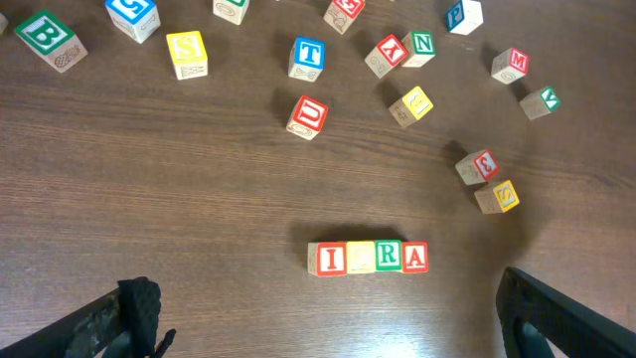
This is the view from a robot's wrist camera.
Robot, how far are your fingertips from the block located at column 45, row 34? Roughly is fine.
approximately 31 centimetres
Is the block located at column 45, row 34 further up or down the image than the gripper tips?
up
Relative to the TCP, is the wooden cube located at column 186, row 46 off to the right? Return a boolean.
false
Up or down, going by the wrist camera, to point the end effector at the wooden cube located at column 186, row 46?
up
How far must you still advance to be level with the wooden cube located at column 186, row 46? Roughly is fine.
approximately 25 centimetres
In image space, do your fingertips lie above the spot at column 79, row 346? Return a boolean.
true
